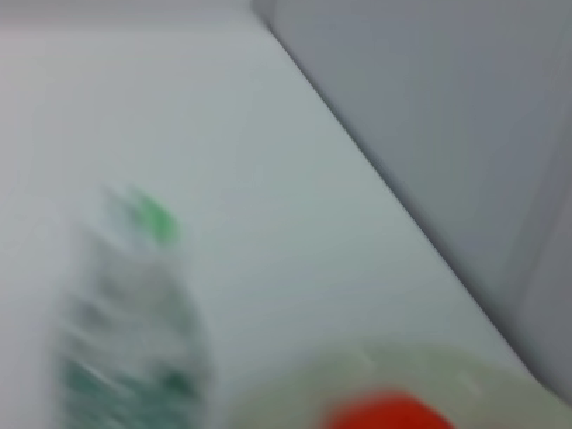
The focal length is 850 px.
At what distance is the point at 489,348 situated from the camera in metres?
0.54

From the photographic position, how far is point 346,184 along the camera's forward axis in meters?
0.66

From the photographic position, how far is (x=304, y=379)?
0.42m

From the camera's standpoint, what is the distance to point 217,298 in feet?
1.76

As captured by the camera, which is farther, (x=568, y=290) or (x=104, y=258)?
(x=568, y=290)

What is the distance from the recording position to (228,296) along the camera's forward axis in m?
0.54

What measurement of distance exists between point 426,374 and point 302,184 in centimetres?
23.9

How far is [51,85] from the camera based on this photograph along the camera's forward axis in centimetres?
68.9

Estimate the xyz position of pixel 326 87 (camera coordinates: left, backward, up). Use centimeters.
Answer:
(-3.6, -74.6, 11.0)

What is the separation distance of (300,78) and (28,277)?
0.34m

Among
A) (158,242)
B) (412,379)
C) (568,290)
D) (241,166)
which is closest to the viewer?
(158,242)

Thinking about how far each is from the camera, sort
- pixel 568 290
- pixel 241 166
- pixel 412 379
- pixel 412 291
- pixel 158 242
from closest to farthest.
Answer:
pixel 158 242, pixel 412 379, pixel 568 290, pixel 412 291, pixel 241 166

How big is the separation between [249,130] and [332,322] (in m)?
0.21

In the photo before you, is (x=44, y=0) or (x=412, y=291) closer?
(x=412, y=291)

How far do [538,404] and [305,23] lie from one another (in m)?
0.44

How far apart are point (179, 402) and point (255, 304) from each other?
8.24 inches

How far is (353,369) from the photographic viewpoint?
434 mm

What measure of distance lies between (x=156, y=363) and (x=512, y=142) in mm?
298

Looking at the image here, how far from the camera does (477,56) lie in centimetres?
54.7

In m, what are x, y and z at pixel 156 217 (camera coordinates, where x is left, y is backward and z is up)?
(0.045, -0.301, -0.001)

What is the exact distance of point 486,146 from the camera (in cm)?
54.9

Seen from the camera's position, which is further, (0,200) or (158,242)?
(0,200)

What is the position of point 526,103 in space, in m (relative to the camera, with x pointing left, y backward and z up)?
(-0.144, -0.509, 0.067)
